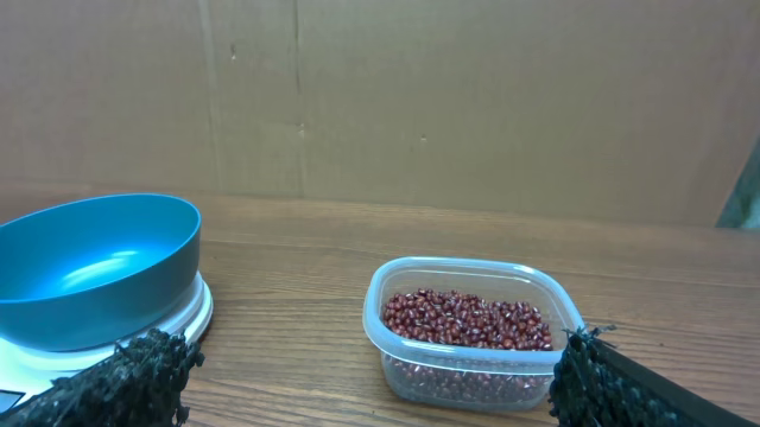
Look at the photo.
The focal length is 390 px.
For the jaws to reach the scale at (32,367), they need to travel 25.0 centimeters to the left, 14.7 centimeters down and 13.1 centimeters forward.
For alignment with the bowl at (99,254), the direction of travel is left.
